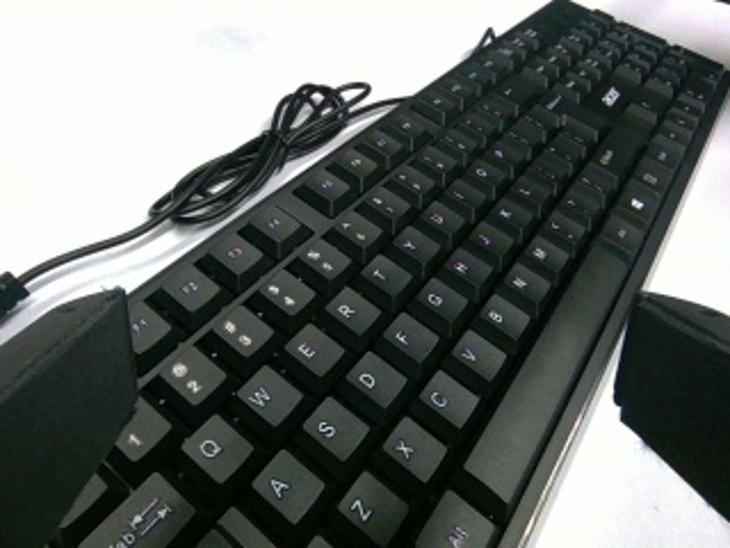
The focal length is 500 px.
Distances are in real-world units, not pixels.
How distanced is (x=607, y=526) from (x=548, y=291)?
74mm

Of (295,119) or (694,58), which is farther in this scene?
(694,58)

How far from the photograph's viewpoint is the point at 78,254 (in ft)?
0.534

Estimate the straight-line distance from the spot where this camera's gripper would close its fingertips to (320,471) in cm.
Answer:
4.7

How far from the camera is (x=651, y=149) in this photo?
0.831 feet

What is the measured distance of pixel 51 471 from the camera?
0.064 metres

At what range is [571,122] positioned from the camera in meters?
0.254

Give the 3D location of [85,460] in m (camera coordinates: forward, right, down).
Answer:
(0.071, -0.042, 0.028)

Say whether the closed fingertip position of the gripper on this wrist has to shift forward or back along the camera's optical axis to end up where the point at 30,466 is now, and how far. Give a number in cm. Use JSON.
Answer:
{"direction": "back", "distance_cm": 5.4}

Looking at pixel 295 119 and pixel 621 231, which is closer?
pixel 621 231

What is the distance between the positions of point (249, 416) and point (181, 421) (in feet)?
0.059

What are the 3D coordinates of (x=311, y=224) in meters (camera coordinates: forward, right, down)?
(0.179, -0.020, -0.018)

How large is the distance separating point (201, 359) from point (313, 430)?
3.6 cm

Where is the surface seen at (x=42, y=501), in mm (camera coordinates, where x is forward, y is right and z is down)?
(61, -42, 30)

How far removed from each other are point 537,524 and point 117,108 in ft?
0.793

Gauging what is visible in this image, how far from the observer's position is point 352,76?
28.3 centimetres

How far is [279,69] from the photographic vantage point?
10.86 inches

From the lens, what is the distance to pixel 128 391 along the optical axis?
0.265 feet

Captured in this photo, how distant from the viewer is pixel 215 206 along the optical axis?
19.8 cm

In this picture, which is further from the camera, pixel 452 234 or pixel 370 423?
pixel 452 234

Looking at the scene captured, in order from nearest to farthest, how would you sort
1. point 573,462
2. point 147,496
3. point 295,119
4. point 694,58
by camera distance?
point 147,496, point 573,462, point 295,119, point 694,58

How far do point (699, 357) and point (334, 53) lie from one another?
27.6 centimetres

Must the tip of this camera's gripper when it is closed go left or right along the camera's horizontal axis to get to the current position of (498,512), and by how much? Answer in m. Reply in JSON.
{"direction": "right", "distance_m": 0.033}

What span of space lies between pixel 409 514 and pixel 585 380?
7.5 cm

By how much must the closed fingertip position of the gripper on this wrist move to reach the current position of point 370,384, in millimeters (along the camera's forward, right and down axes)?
(27, 0, 24)

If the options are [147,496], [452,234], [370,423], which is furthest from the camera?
[452,234]

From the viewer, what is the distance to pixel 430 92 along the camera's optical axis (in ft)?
0.800
